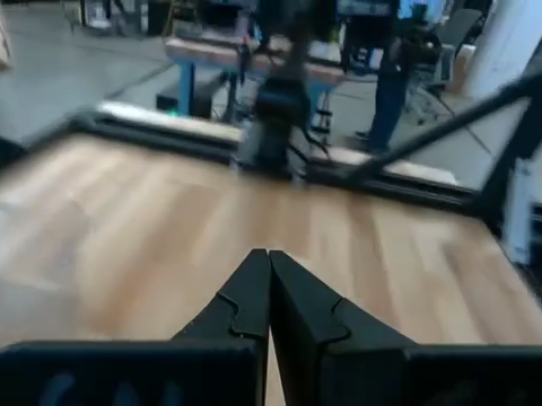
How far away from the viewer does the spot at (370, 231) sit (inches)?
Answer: 22in
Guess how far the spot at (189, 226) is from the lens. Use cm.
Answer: 49cm
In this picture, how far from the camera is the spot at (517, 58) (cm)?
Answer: 381cm
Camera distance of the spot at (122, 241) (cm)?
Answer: 43cm
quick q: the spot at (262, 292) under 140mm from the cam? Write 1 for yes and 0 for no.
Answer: 1
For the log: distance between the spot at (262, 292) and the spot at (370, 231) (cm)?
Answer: 50cm
